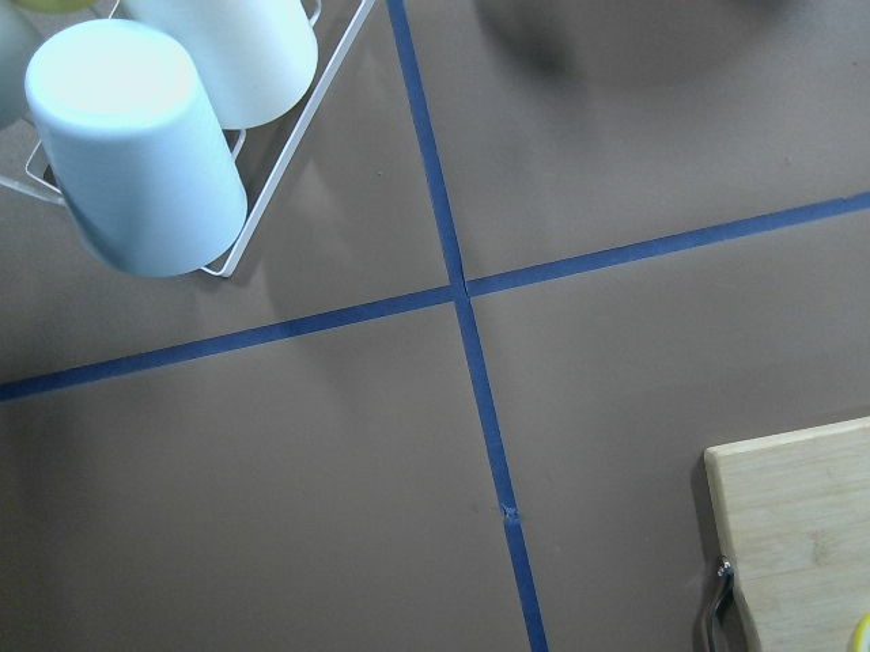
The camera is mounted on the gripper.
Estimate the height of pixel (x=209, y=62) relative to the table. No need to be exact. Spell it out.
Five inches
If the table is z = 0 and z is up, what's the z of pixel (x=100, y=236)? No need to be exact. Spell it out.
Five inches
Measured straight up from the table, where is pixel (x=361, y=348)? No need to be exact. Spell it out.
Zero inches
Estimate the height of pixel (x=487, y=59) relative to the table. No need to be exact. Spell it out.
Zero inches
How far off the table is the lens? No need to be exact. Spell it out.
Fourteen inches
